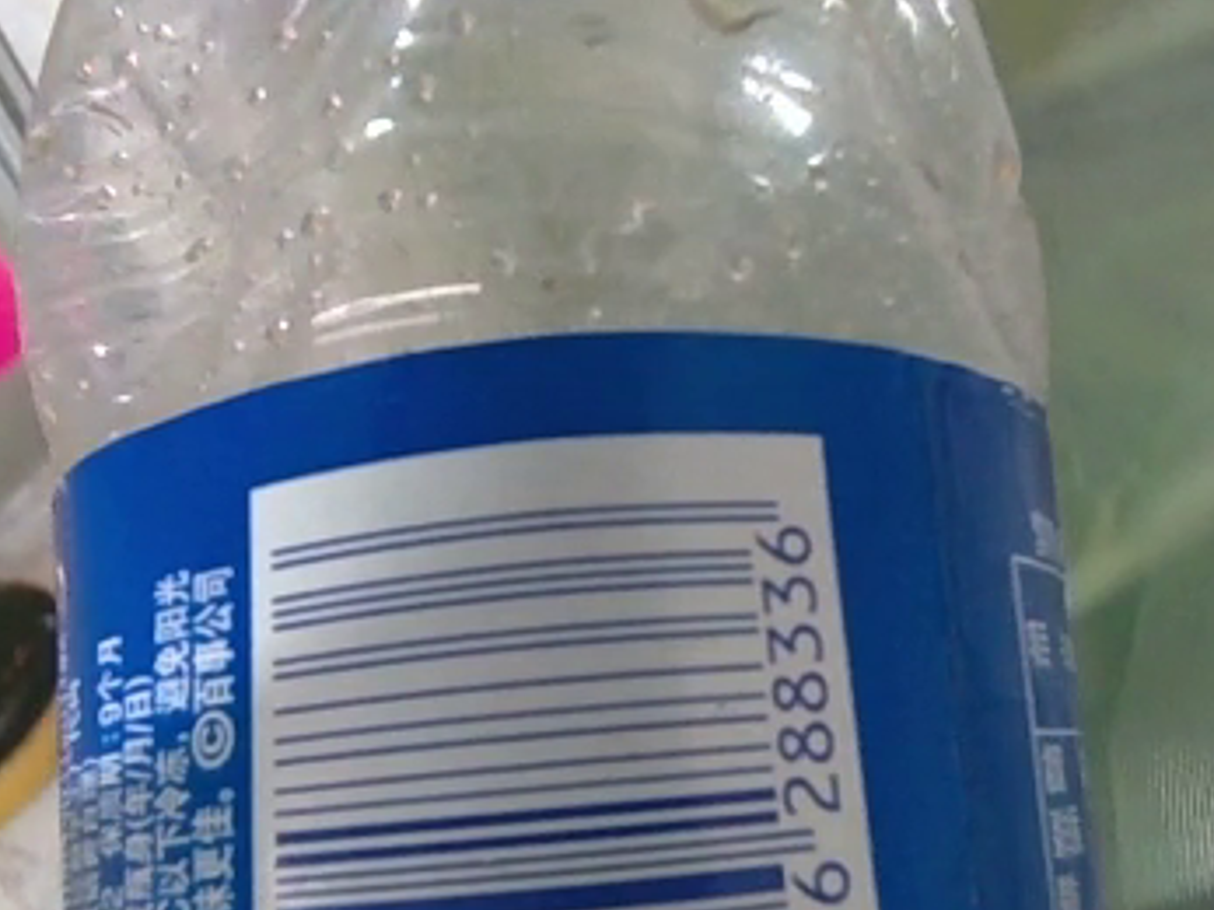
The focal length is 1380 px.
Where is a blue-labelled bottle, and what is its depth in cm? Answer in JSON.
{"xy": [582, 897], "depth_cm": 5.6}
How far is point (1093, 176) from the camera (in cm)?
19.9
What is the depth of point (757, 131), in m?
0.07
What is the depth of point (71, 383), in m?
0.07
